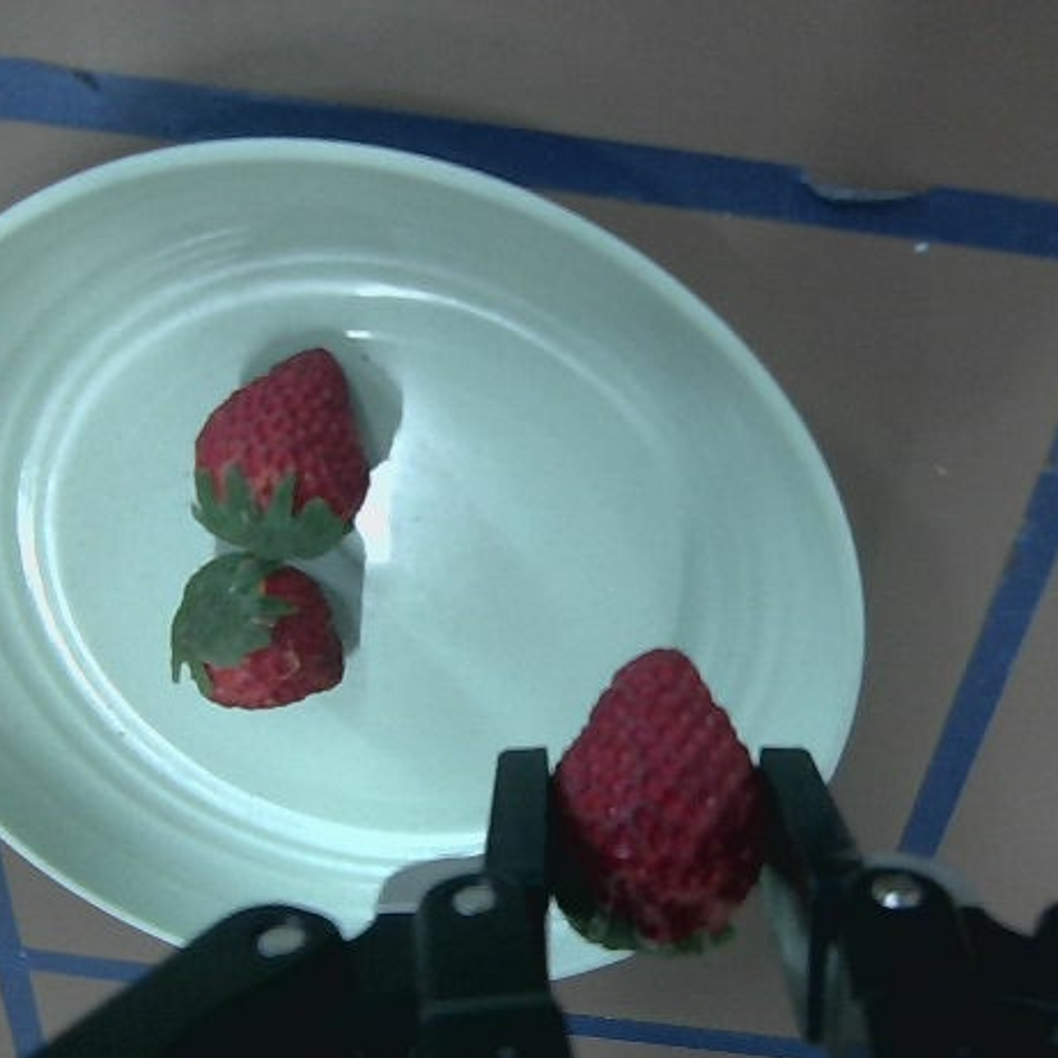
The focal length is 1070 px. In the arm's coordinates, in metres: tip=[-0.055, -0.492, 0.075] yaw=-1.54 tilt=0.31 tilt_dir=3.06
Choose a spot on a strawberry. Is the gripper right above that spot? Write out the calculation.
Strawberry: pixel (657, 792)
Going straight down, the gripper lands at: (658, 808)
Gap right in the picture ≈ -0.001 m
Gap up in the picture ≈ 0.020 m
Picture right, in the arm's axes = (cos(yaw), sin(yaw)) = (cos(-1.54), sin(-1.54)) = (0.031, -1.000)
Picture up, in the arm's axes = (-sin(yaw), cos(yaw)) = (1.000, 0.031)
Move = gap right × picture right + gap up × picture up = -0.001 × (0.031, -1.000) + 0.020 × (1.000, 0.031) = (0.020, 0.002) m
Goal = tip + move = (-0.055, -0.492) + (0.020, 0.002) = (-0.035, -0.490) m
Length of the move = √(0.020² + 0.002²) = 0.02010 m
Lined up (within 0.02 m)? 0.02010 ≥ 0.02, so no
